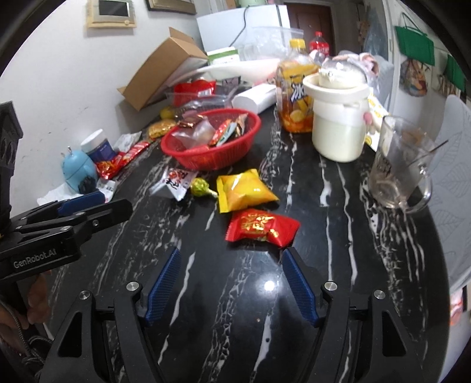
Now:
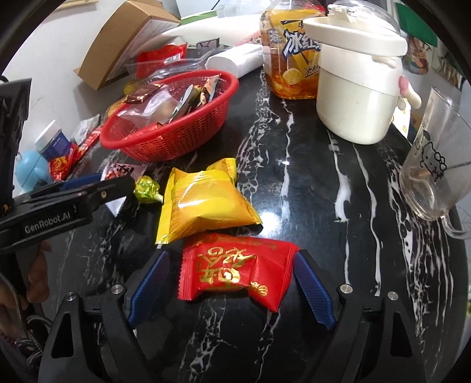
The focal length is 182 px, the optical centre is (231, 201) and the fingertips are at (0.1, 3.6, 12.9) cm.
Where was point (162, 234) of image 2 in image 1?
[224, 208]
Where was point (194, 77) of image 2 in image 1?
[226, 112]
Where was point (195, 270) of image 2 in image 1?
[238, 224]
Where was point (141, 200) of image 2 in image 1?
[196, 193]
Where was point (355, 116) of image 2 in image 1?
[335, 144]
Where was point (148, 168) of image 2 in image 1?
[197, 174]
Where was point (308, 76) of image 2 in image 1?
[308, 115]
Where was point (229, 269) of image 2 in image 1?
[259, 222]
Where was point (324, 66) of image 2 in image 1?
[315, 111]
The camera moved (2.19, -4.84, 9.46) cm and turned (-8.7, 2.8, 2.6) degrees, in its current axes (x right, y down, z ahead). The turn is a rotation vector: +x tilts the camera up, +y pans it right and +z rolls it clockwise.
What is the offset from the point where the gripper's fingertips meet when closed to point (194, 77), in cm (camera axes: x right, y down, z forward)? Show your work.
Same point in image 1: (226, 112)
Lens distortion: too large to triangulate
Depth by eye ≈ 22.5 cm
Right of the camera ≈ -5.7 cm
Down from the camera ≈ -18.9 cm
Offset = (right, down, depth) − fingertips = (-5.7, -18.9, 22.5) − (0.1, 3.6, 12.9) = (-5.8, -22.5, 9.6) cm
Between the fingers? no
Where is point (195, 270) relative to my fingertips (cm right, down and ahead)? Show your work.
Same point in image 1: (238, 224)
Lens distortion: small
Corrected for the turn = (238, 224) rotated by (8.7, -2.8, -2.6) degrees = (229, 196)
Shift in y = 196 − 270 = -74 px
Pixels from centre = 196 − 201 = -5 px
Depth = (focal length × move down − pixels from centre × move ahead) / shift = (182 × (-4.84) − (-5) × 9.46) / (-74) = (-880.88 − (-47.3)) / (-74) = -833.58 / (-74) = 11.3 cm
Right of the camera ≈ -2.5 cm
Down from the camera ≈ 4.6 cm
Offset = (right, down, depth) − fingertips = (-2.5, 4.6, 11.3) − (0.1, 3.6, 12.9) = (-2.6, 1.0, -1.6) cm
Between the fingers? maybe
